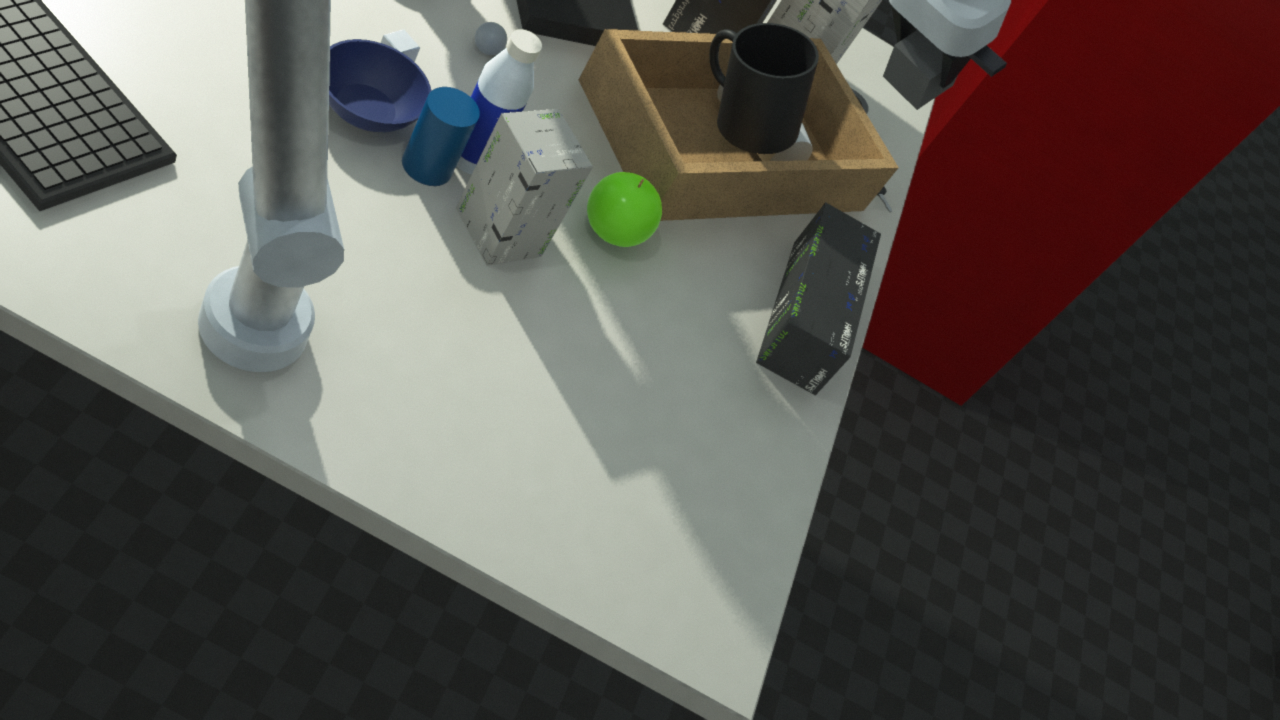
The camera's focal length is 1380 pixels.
How far off is the bowl at (375, 85) from the ball at (491, 38)?
=> 0.5 ft.
The ball at (491, 38) is how far from the camera?
=> 4.7 ft.
Give me the depth of the box at (820, 300).
=> 4.4 ft.
Which is farther from the spot the photo was taken from, the bowl at (375, 85) or the spot at pixel (885, 303)?
=> The spot at pixel (885, 303).
